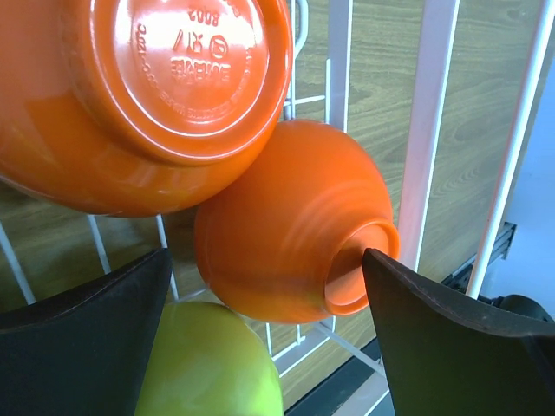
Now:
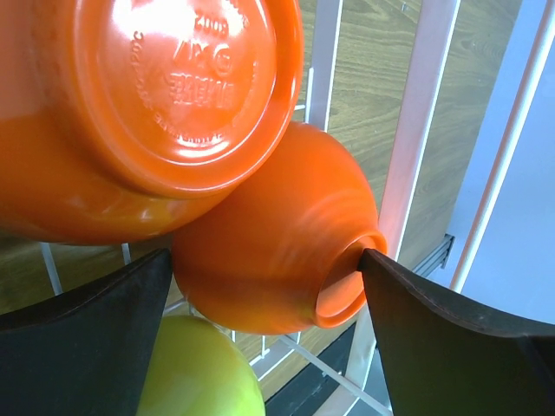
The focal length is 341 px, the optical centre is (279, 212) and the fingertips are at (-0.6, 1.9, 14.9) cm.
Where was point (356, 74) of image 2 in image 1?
[388, 55]
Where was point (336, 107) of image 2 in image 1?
[369, 89]
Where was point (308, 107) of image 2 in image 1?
[327, 97]
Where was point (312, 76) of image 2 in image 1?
[330, 67]
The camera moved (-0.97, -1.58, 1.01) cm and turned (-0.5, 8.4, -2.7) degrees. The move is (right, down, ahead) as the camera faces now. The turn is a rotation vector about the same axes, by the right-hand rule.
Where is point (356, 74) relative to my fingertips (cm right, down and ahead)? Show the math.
Match in image 1: (388, 55)
Lens distortion: small
With the camera's turn undone = (388, 55) rotated by (0.5, -8.4, 2.7) degrees = (342, 61)
Shift in x = 342 − 356 = -14 px
Pixels from centre = 342 − 279 = 63 px
Depth = (focal length × move right − pixels from centre × move ahead) ÷ shift = (341 × (-0.97) − 63 × 1.01) ÷ (-14) = (-330.77 − 63.63) ÷ (-14) = -394.4 ÷ (-14) = 28.2 cm
Right of the camera = (x − centre x) × depth ÷ focal length = (356 − 279) × 28.2 ÷ 341 = 6.4 cm
Down from the camera = (y − centre y) × depth ÷ focal length = (74 − 212) × 28.2 ÷ 341 = -11.4 cm
From the fingertips = (right, down, depth) − fingertips = (6.4, -11.4, 28.2) − (-0.6, 1.9, 14.9) = (7.0, -13.3, 13.3) cm
Between the fingers? no
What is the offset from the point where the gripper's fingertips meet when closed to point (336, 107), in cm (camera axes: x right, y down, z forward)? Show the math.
Match in image 1: (369, 89)
Lens distortion: small
With the camera's turn undone = (369, 89) rotated by (0.5, -8.4, 2.7) degrees = (323, 92)
Shift in y = 92 − 107 = -15 px
Pixels from centre = 92 − 212 = -120 px
Depth = (focal length × move down − pixels from centre × move ahead) ÷ shift = (341 × (-1.58) − (-120) × 1.01) ÷ (-15) = (-538.78 − (-121.2)) ÷ (-15) = -417.58 ÷ (-15) = 27.8 cm
Right of the camera = (x − centre x) × depth ÷ focal length = (336 − 279) × 27.8 ÷ 341 = 4.6 cm
Down from the camera = (y − centre y) × depth ÷ focal length = (107 − 212) × 27.8 ÷ 341 = -8.6 cm
From the fingertips = (right, down, depth) − fingertips = (4.6, -8.6, 27.8) − (-0.6, 1.9, 14.9) = (5.2, -10.5, 12.9) cm
Between the fingers? no
